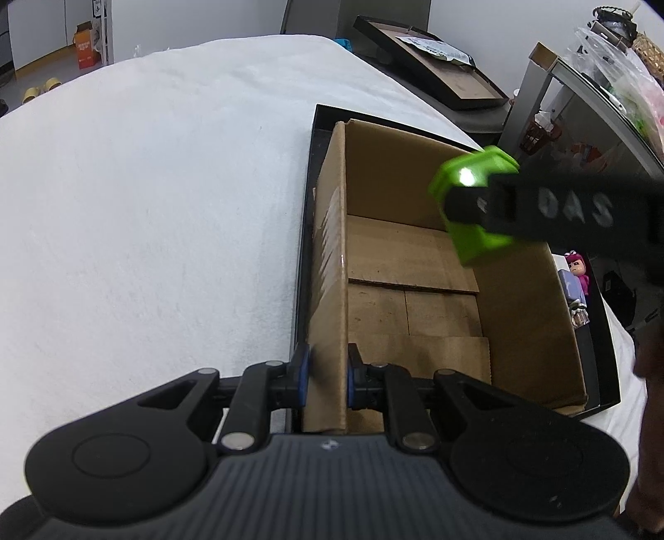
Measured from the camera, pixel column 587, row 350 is 29.2 cm away.
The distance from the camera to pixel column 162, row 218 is 23.6 cm.
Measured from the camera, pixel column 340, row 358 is 11.4 cm away.
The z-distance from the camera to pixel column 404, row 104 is 45.6 cm.
